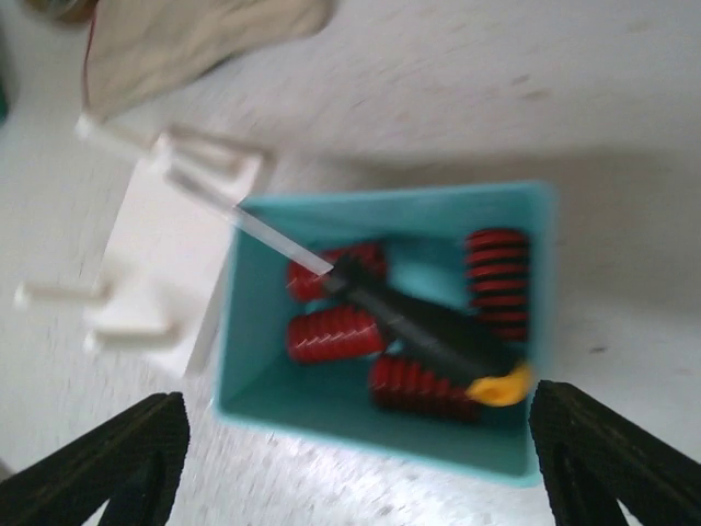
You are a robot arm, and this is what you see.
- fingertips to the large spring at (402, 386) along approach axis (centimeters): 8.2
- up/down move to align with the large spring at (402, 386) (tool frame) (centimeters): 7.0 down
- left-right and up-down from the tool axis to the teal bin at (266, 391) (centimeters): 4.6 left and 9.1 down
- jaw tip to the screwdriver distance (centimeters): 8.5
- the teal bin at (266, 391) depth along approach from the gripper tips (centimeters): 9.9
